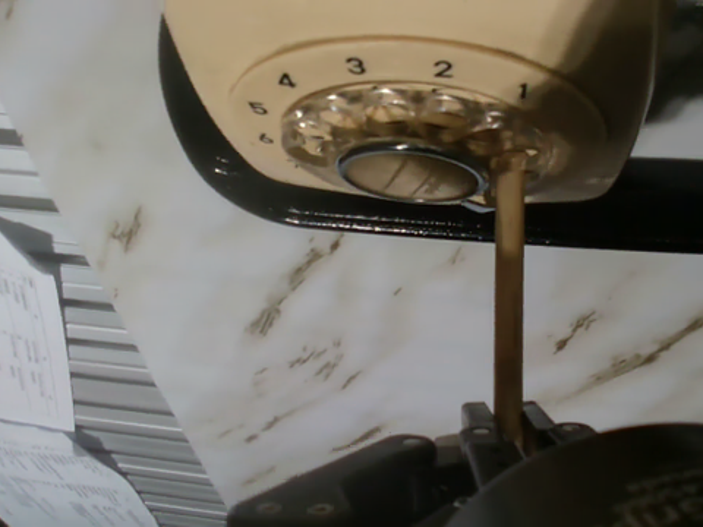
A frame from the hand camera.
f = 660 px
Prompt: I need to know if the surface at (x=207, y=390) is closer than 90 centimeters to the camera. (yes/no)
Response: yes

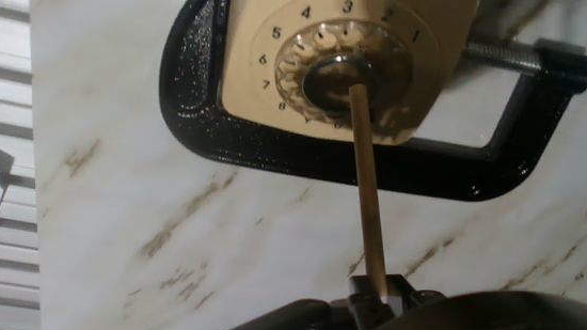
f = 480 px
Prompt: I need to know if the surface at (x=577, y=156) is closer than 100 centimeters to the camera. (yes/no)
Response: yes

